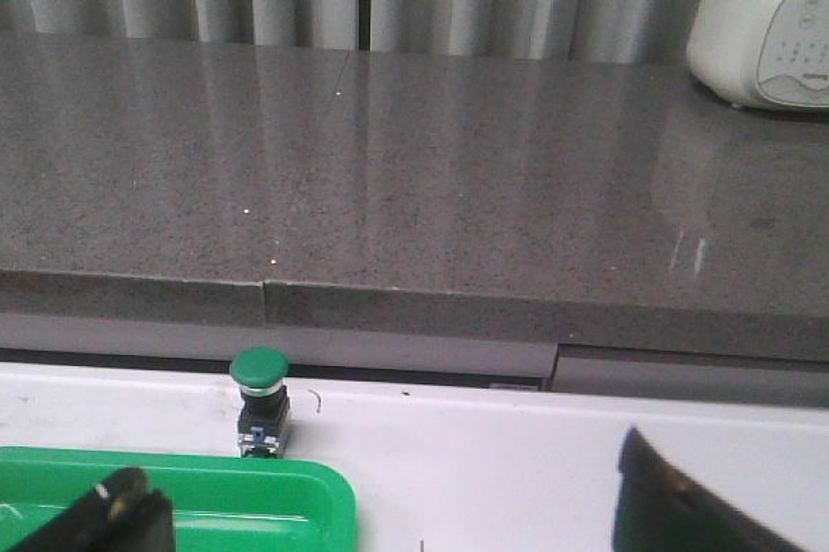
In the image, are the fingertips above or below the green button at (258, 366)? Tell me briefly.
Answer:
In the image, the fingertips are below the green button at (258, 366).
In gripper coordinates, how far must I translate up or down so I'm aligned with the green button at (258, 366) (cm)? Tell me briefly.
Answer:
It's 11.7 centimetres down.
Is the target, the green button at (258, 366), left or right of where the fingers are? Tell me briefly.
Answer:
The green button at (258, 366)? left.
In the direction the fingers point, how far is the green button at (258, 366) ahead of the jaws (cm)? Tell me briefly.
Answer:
31.9 centimetres more.
